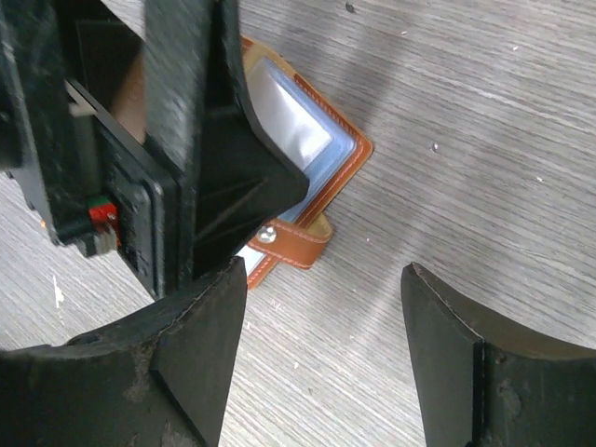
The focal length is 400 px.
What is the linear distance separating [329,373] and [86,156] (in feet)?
0.487

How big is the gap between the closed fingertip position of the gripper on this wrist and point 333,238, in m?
0.053

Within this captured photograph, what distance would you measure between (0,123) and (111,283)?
19.0 centimetres

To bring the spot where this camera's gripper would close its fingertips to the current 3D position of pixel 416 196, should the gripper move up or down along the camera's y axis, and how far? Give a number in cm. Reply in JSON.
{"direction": "up", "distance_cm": 3.0}

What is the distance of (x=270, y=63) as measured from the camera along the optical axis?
192mm

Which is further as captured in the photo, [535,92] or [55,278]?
[55,278]

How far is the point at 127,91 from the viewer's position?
0.199 m

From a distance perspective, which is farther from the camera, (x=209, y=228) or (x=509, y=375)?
(x=209, y=228)

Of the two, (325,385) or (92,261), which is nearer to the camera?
(325,385)

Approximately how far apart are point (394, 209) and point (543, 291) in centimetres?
7.1

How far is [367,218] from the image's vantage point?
19.1cm

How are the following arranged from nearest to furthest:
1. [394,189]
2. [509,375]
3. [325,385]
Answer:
1. [509,375]
2. [394,189]
3. [325,385]

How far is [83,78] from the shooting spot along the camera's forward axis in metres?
0.182

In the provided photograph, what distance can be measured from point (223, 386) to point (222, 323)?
0.019 m

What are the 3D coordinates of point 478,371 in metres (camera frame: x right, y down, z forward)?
(0.033, 0.027, 0.070)

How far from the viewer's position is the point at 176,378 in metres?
0.084

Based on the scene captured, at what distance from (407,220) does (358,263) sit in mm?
32

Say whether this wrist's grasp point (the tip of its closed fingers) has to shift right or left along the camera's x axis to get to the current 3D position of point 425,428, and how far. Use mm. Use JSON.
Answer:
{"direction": "right", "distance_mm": 27}

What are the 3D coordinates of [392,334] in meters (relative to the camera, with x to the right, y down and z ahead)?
(0.045, 0.053, 0.188)

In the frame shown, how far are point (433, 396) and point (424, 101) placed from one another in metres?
0.127

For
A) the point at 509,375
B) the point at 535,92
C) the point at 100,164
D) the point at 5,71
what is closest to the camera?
the point at 509,375

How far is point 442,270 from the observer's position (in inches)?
6.90

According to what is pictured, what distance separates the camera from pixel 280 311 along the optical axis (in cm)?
21.7

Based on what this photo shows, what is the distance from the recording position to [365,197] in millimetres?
191

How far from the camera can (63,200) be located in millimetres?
121

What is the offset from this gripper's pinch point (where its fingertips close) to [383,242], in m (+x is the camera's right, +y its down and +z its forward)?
(0.031, -0.008, 0.039)

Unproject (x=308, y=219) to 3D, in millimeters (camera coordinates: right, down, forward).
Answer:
(6, -2, 197)
